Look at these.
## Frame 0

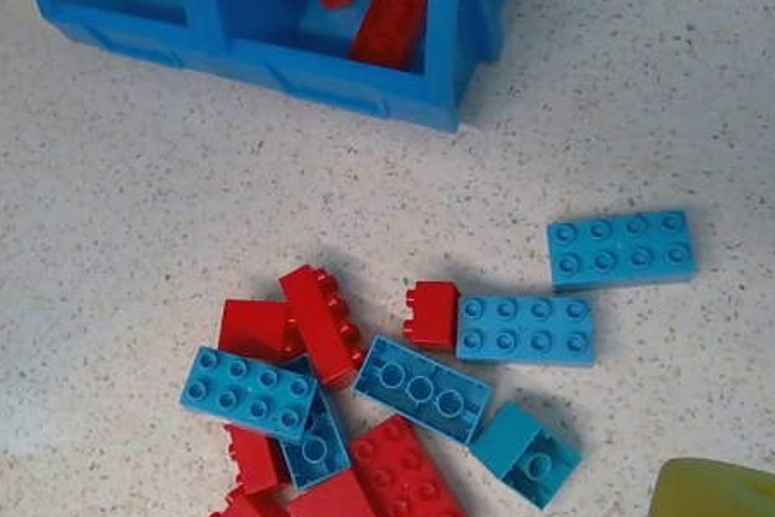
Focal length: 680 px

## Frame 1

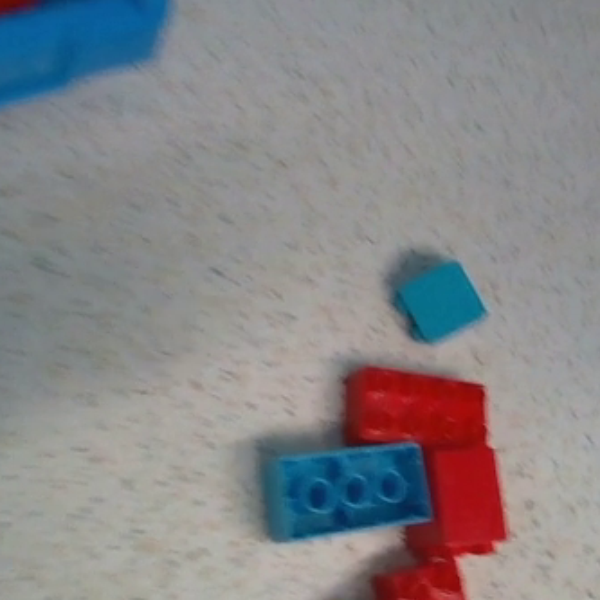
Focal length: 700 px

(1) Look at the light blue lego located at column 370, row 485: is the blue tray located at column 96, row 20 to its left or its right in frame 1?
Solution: left
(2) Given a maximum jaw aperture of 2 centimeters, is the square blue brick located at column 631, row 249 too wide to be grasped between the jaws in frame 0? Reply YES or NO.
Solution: YES
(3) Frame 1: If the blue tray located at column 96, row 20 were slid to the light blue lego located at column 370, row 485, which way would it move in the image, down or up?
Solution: down
